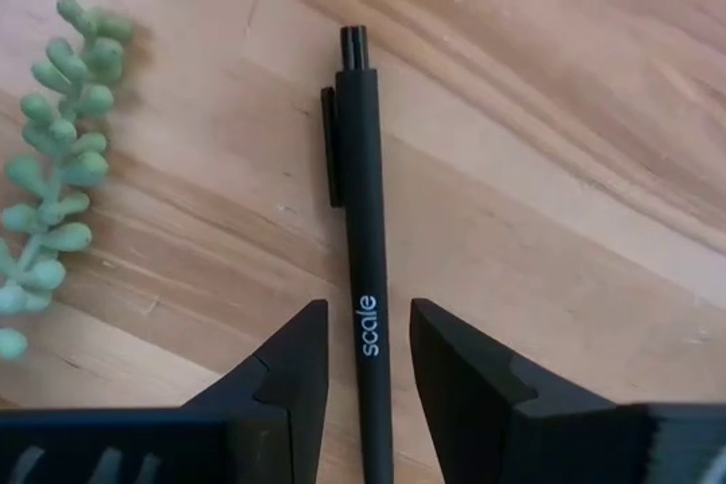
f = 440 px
Operator: How far ahead along the tool axis is the slim black plastic pen near (362,229) from the TCP? No need to be exact. Tell me briefly.
Robot: About 9 millimetres along the axis.
Operator: Tell me how to nudge the arm so it's aiming right at the slim black plastic pen near (362,229). No need to be exact. Answer in a sentence.
Robot: The move is 3 millimetres to the left and 20 millimetres up.
